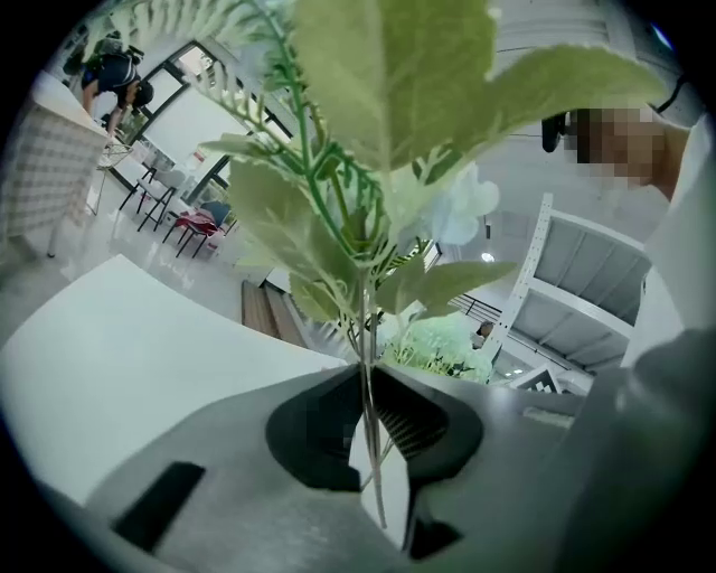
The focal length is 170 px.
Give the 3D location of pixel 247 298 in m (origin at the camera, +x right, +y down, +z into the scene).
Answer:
(-1.536, 0.189, 2.010)

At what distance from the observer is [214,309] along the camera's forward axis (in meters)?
1.421

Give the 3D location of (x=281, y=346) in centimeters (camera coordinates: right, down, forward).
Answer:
(-22.3, 17.2, 42.4)

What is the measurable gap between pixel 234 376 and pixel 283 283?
289.7 centimetres

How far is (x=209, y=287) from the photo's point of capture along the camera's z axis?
1.651m

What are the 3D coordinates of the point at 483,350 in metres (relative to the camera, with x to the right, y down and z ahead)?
(0.405, 0.223, 0.471)

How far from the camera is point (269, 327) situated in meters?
1.772

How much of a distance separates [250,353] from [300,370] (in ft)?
0.456

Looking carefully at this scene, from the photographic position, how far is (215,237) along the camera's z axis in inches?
79.36

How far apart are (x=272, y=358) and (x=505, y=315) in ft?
2.352

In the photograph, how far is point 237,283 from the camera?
2301 millimetres

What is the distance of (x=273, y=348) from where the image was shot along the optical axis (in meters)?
0.385

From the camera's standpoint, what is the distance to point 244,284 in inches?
91.17

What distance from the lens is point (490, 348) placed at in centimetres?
45.8

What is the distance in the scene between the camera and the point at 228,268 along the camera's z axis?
88.46 inches
